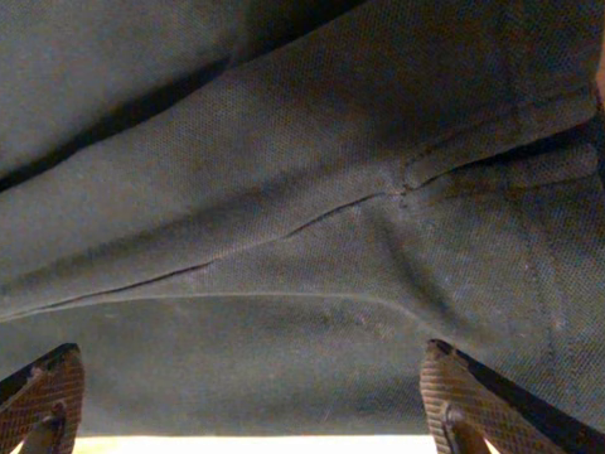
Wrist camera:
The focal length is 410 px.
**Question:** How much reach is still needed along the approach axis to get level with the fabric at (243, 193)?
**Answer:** 66 mm

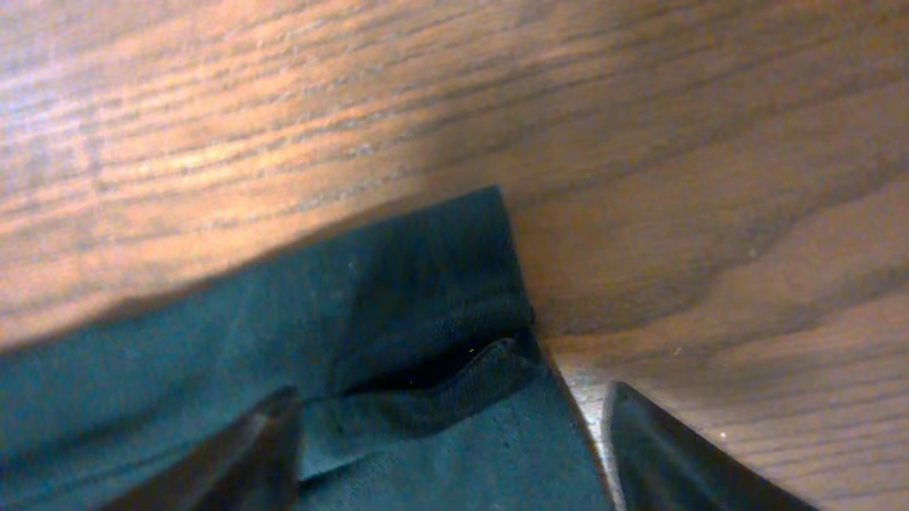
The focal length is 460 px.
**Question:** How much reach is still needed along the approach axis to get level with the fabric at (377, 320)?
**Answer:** 39 mm

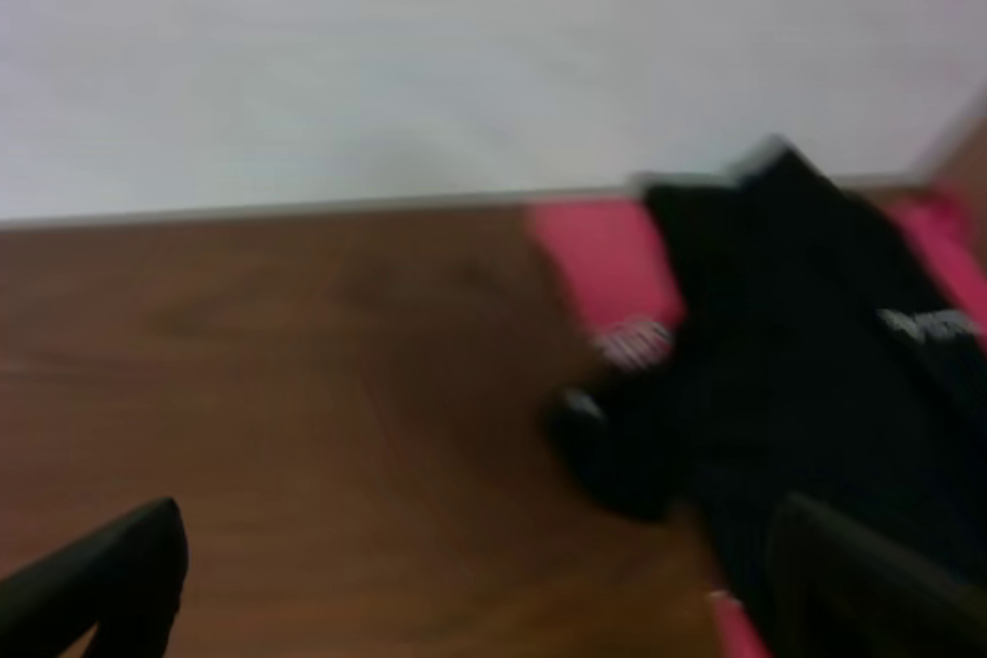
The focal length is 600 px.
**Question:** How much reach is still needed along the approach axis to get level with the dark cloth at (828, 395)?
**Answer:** 299 mm

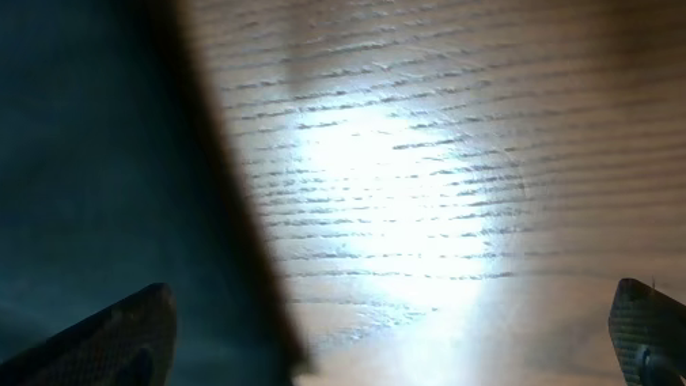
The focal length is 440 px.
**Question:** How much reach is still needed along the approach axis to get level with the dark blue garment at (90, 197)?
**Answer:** 50 mm

